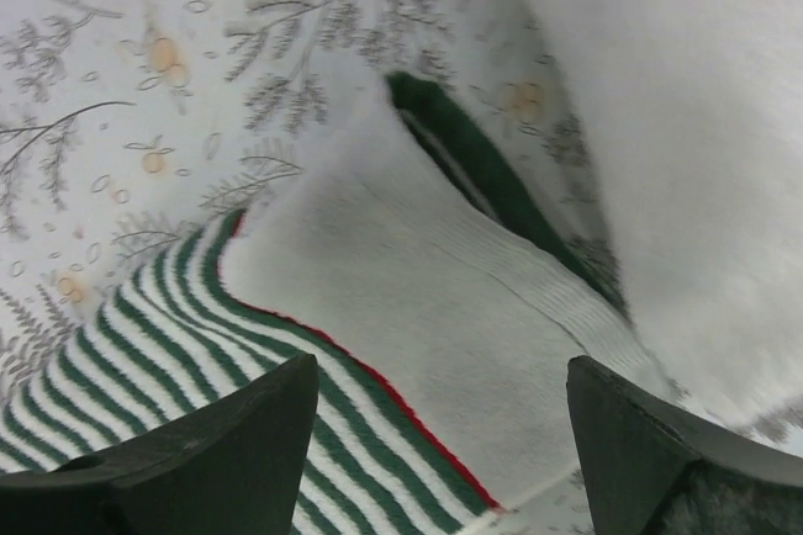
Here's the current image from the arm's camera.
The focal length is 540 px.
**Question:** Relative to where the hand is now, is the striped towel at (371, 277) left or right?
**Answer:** With the gripper as reference, the striped towel at (371, 277) sits to the left.

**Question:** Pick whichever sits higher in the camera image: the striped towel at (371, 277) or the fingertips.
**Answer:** The striped towel at (371, 277) is higher in the camera image.

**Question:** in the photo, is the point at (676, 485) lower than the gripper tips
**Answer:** Yes.

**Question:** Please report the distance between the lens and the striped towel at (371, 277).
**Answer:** The camera's distance to the striped towel at (371, 277) comes out to 19.3cm.

